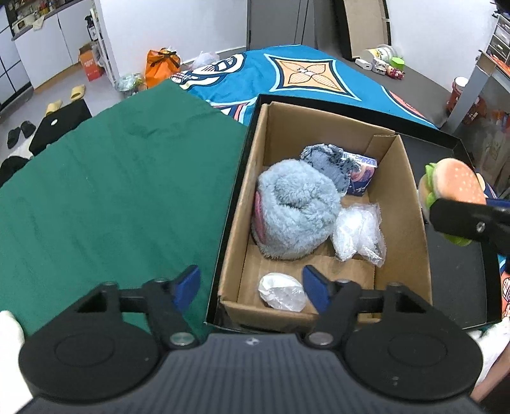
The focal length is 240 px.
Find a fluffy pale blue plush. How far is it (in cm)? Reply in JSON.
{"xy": [300, 202], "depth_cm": 19.0}
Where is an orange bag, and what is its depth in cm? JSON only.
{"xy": [163, 63], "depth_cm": 94.5}
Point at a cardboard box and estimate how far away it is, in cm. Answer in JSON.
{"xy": [286, 128], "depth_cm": 23.3}
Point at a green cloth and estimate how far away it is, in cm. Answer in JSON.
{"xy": [126, 200], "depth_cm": 27.3}
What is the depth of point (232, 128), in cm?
33.7
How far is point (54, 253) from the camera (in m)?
0.23
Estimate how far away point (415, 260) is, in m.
0.15
